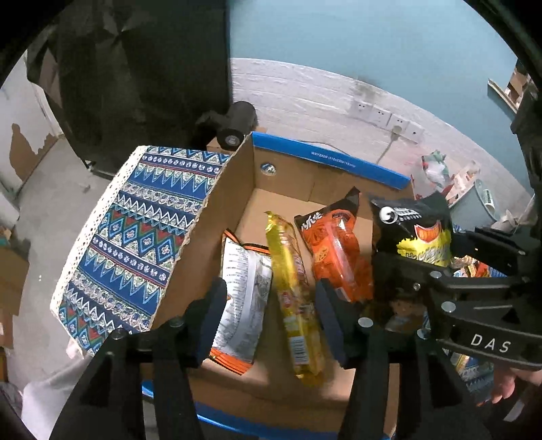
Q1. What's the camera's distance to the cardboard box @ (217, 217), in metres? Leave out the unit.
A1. 0.224

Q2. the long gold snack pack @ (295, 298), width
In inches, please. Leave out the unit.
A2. 1.5

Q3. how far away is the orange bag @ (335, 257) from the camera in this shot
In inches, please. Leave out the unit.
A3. 8.7

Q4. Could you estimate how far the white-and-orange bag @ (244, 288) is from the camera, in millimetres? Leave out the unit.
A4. 213

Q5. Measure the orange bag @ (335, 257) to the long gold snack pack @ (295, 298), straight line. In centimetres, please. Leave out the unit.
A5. 6.5

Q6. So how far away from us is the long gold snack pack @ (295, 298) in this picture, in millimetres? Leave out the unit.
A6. 227

